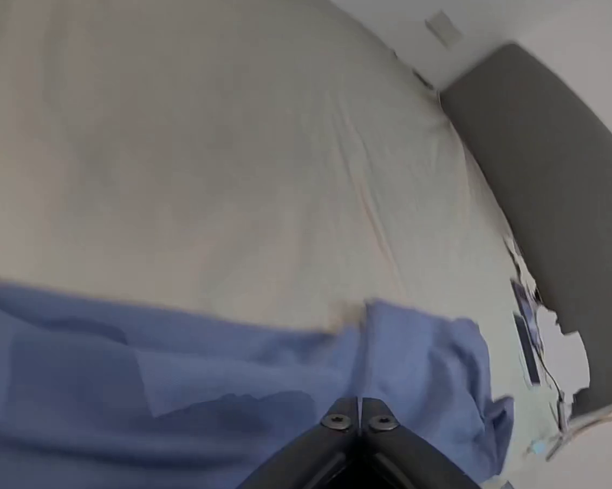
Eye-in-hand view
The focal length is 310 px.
In terms of distance to the camera, between the spot at pixel [180, 236] and the spot at pixel [531, 34] the larger belongs to the spot at pixel [531, 34].
Out of the spot at pixel [103, 275] and the spot at pixel [518, 172], the one further from the camera is the spot at pixel [518, 172].
The depth of the spot at pixel [512, 320] is 47 centimeters.
For the spot at pixel [209, 334] versus the spot at pixel [526, 433], closer to the camera is the spot at pixel [209, 334].
As the crow flies, the spot at pixel [531, 34] to the spot at pixel [526, 433] is 166 centimeters.
The distance from the spot at pixel [512, 320] to the spot at pixel [209, 334] is 54 centimeters.
From the spot at pixel [180, 236] to the spot at pixel [103, 275] it is 5 centimeters.
